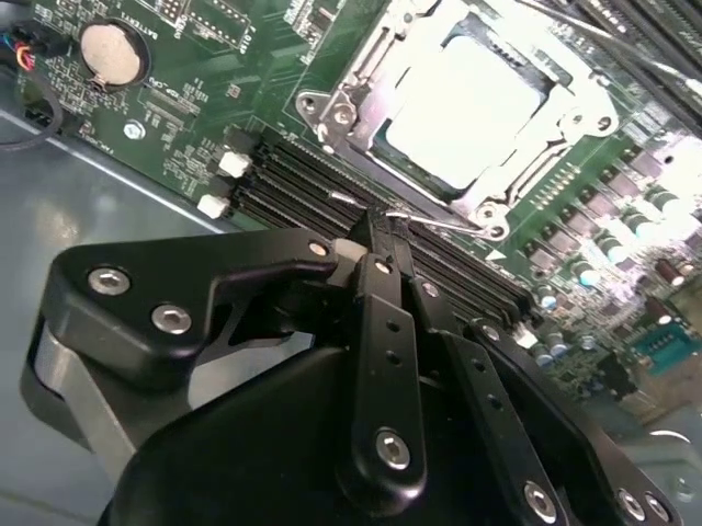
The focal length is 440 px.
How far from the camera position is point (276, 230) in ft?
0.36

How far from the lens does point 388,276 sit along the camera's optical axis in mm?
117

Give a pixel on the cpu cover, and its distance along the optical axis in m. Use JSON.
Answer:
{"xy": [565, 121], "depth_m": 0.155}

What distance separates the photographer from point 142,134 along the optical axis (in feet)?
0.55

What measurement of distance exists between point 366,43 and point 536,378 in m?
0.12

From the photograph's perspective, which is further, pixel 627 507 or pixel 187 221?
pixel 187 221

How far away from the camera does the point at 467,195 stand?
0.560 feet

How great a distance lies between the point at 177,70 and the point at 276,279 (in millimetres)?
104

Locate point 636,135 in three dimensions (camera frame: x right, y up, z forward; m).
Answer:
(0.108, 0.047, 0.161)

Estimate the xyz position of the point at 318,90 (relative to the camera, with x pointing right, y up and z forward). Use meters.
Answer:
(-0.011, 0.062, 0.158)

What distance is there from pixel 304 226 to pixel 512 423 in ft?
0.41

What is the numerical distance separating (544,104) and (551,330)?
115 mm

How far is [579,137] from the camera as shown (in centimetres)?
15.8

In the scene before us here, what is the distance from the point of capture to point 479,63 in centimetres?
14.3

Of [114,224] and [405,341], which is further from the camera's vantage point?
[114,224]

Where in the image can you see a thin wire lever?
[444, 225]

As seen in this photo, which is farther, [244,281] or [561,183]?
[561,183]

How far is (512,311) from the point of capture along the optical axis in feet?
0.67

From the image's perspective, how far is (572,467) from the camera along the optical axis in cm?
8.8
